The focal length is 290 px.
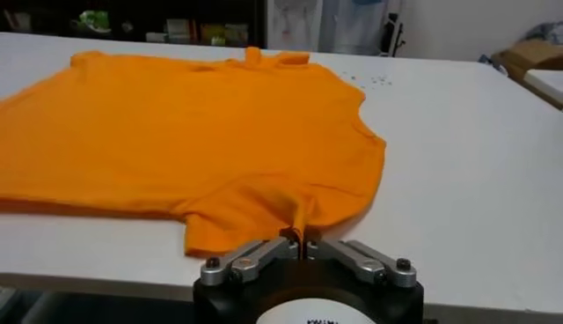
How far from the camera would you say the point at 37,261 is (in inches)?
9.06

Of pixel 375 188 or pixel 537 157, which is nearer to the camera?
pixel 375 188

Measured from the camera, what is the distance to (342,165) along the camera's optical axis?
34.6 centimetres

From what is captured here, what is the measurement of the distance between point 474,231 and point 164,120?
0.398m

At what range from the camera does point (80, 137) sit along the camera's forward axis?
0.361m

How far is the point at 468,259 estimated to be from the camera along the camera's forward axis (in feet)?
0.837

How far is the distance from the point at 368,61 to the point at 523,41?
6.395 ft

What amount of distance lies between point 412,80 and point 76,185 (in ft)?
1.888

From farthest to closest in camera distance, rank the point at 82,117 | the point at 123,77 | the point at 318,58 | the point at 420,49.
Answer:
the point at 420,49 → the point at 318,58 → the point at 123,77 → the point at 82,117

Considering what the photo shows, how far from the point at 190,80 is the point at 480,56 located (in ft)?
7.361

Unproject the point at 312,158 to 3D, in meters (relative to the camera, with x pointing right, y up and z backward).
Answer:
(0.035, 0.010, -0.354)

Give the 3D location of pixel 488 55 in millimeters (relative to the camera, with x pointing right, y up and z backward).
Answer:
(1431, 778, -2002)

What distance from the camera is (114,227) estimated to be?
261mm

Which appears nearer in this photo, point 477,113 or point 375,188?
point 375,188

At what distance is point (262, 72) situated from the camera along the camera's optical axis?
0.553 m

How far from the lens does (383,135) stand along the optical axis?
40.9 centimetres

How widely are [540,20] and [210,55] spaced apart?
2.308 metres

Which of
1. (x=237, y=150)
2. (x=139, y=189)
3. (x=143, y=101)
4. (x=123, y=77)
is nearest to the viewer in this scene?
(x=139, y=189)

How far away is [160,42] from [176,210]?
182.2 centimetres

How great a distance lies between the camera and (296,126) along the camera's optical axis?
1.346 ft

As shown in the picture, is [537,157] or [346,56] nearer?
[537,157]

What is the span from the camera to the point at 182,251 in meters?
0.248

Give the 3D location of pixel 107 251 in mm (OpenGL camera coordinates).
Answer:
(-148, -71, -241)
